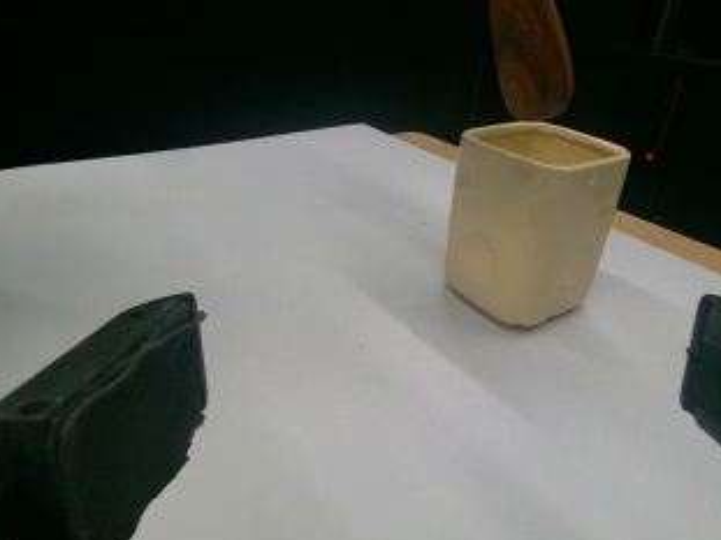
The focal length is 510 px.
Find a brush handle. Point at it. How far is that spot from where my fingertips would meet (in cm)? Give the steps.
Where the fingertips would meet: at (437, 307), depth ~ 11.2 cm
Brush handle: at (532, 52), depth ~ 21.5 cm
Forward = object depth - fingertip depth = 21.5 - 11.2 = 10.3 cm
Right of the fingertips ~ 4.9 cm
Down from the fingertips ~ -10.3 cm
Distance = sqrt(forward**2 + right**2 + down**2) = sqrt(10.3**2 + 4.9**2 + (-10.3)**2) = 15.4 cm
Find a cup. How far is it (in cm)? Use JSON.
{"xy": [534, 221], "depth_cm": 27.8}
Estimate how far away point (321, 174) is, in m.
0.54
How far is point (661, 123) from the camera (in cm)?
188.6
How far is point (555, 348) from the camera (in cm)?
30.9
